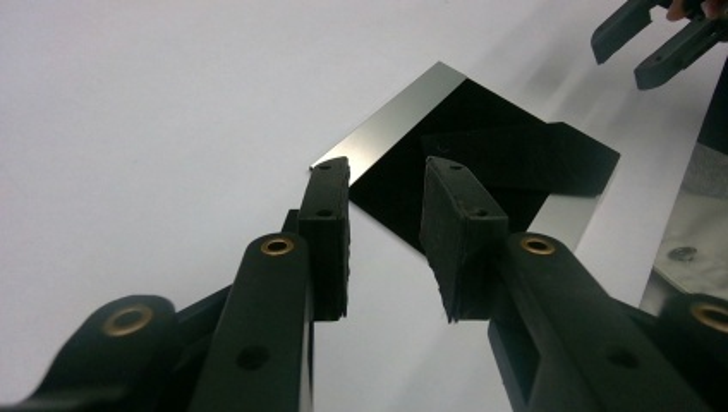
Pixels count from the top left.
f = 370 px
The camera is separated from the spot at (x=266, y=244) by 3.0 inches.
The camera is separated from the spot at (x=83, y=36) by 11.4 inches.
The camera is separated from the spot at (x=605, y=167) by 10.8 inches.
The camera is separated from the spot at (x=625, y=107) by 12.9 inches.
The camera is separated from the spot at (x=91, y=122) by 9.6 inches.
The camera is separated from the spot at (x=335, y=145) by 10.1 inches.
